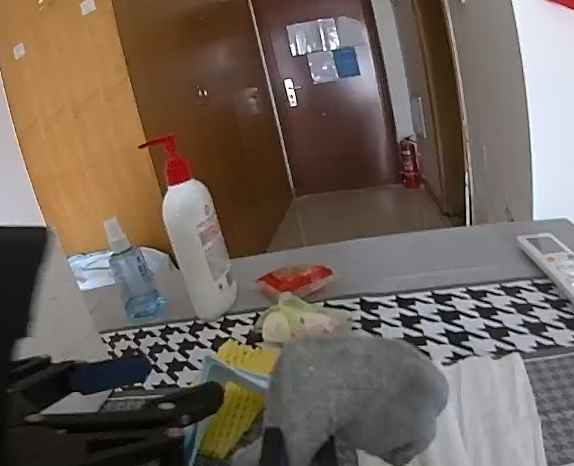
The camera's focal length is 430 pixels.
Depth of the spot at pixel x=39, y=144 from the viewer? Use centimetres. 151.1
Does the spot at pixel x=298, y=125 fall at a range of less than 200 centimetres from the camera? no
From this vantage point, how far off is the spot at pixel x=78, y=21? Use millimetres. 1322
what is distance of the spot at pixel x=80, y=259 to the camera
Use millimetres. 1626
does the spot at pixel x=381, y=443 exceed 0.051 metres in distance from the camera yes
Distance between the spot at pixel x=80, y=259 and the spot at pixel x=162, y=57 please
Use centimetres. 92.4
